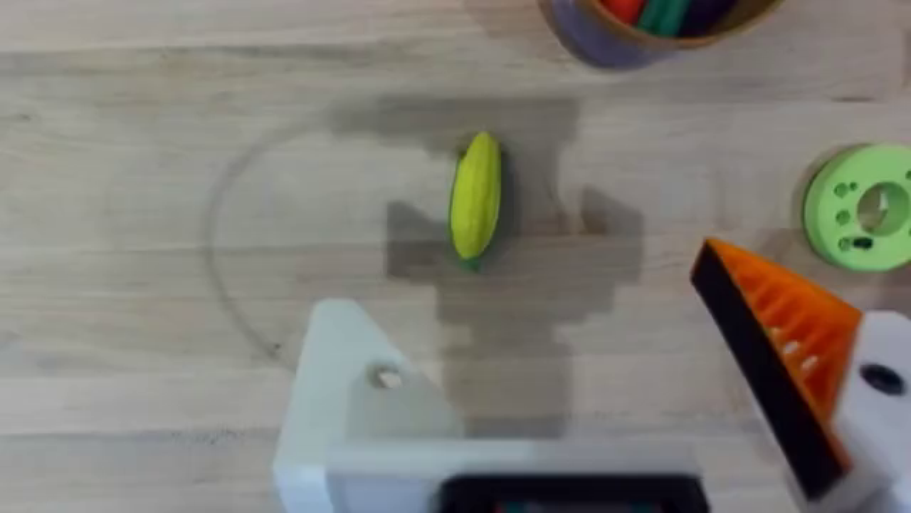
width across the vegetable (cm) = 3
the vegetable measured length (cm) = 9
the vegetable camera depth (cm) = 35
